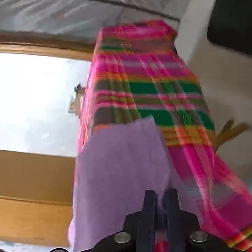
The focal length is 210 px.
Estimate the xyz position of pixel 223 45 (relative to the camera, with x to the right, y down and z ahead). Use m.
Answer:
(0.254, -0.223, 0.493)

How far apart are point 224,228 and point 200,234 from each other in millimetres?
85

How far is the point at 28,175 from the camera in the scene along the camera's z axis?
1677 mm

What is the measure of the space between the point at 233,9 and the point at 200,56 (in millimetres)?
948

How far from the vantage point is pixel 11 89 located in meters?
1.553

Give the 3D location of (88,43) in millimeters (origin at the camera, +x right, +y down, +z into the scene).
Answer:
(-334, -694, 1679)

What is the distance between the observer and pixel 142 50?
46.1cm

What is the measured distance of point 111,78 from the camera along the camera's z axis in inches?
12.46

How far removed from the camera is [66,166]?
6.247ft

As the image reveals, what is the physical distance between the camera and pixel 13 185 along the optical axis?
154.5 centimetres

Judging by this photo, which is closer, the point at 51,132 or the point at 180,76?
the point at 180,76

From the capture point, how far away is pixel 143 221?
93mm

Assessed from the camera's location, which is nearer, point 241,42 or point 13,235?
point 241,42

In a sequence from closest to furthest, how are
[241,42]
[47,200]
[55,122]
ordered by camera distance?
[241,42] < [47,200] < [55,122]

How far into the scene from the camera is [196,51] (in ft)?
4.510

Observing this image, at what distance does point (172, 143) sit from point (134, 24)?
1.912 feet

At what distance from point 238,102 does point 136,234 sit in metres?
1.026

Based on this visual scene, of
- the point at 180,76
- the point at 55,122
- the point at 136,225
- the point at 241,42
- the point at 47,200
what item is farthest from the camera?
the point at 55,122

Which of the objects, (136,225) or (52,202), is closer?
(136,225)

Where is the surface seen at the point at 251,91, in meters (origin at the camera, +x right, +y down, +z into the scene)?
(0.586, -0.178, 0.860)

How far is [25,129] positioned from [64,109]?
0.441 m

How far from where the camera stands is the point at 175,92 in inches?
12.14

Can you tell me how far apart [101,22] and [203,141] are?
1.686m
